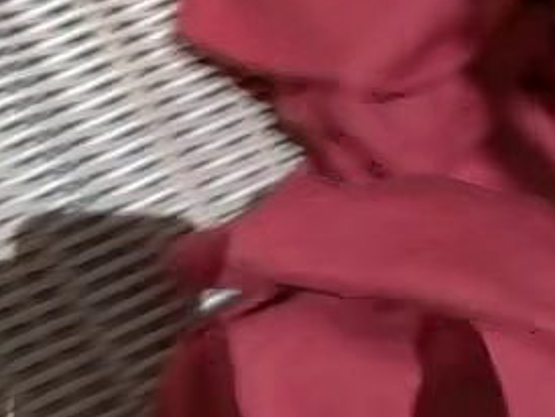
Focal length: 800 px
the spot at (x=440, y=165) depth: 21 centimeters
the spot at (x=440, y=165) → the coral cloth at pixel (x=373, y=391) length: 8 centimeters
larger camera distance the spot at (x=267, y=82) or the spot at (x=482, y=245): the spot at (x=267, y=82)
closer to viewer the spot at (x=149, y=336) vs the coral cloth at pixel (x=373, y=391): the coral cloth at pixel (x=373, y=391)
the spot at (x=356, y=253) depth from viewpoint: 16 centimeters
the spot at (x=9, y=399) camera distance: 19 centimeters
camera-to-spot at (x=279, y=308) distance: 17 centimeters
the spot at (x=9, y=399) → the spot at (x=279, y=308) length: 7 centimeters
